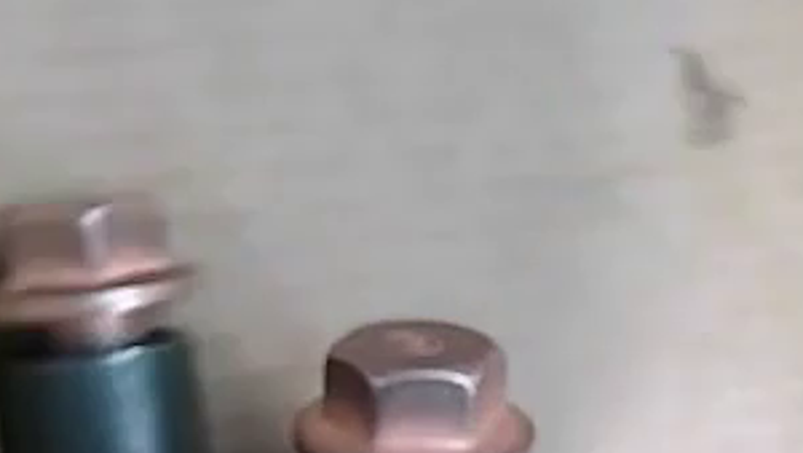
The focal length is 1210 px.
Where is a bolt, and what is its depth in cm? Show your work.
Location: (89, 272)
Edges: (76, 202), (88, 347)
Apparent size = sqrt((88 - 76)**2 + (347 - 202)**2) = 145 px
True size ~ 1.5 cm
Depth = focal length * true size / apparent size = 1210 * 1.5 / 145 = 12.5 cm
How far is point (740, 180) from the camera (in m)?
0.163
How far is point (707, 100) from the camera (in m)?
0.160
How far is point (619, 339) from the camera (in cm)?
16.1
